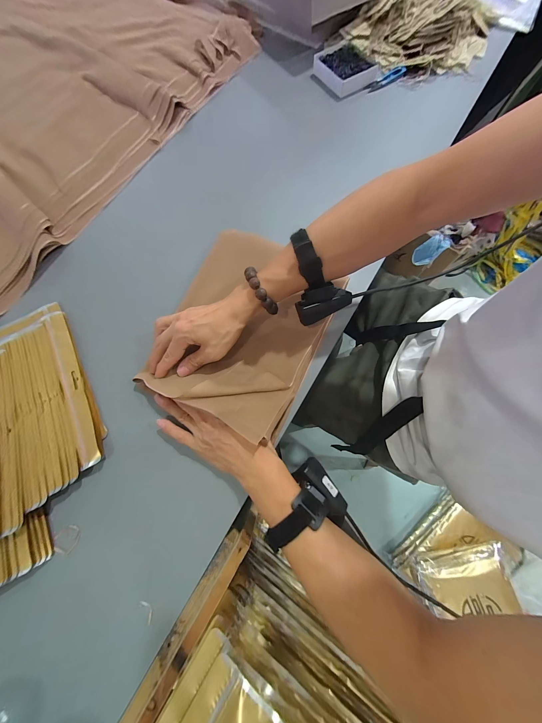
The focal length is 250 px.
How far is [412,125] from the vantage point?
0.586m

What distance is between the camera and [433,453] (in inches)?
13.94

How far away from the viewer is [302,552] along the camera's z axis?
24.7 cm

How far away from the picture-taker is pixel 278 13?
58.1 cm

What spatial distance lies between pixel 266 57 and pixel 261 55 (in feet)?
0.040

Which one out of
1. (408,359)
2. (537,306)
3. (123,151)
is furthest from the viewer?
(123,151)

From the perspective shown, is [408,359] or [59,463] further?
[408,359]

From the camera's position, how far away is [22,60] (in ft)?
1.727

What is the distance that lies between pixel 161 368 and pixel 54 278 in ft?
0.881

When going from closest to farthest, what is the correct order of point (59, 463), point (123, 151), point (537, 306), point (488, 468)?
point (537, 306) → point (488, 468) → point (59, 463) → point (123, 151)

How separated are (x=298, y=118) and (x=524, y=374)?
677mm

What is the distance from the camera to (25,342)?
1.216ft

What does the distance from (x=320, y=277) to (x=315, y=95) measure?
55.3cm

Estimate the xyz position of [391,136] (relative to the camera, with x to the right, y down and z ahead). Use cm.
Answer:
(28.9, -53.9, 59.4)

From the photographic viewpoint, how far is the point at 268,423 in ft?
0.992

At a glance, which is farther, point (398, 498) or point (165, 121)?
point (398, 498)

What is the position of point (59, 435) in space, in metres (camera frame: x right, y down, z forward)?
(-0.288, 0.101, 0.338)

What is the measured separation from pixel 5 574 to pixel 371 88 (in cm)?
104.2

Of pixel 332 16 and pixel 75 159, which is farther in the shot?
pixel 332 16

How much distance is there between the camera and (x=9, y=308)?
40.3 cm

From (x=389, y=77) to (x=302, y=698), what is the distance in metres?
1.043

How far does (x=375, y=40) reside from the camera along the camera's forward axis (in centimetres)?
56.8

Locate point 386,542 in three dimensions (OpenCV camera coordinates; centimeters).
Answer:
(40.5, 63.8, 87.3)
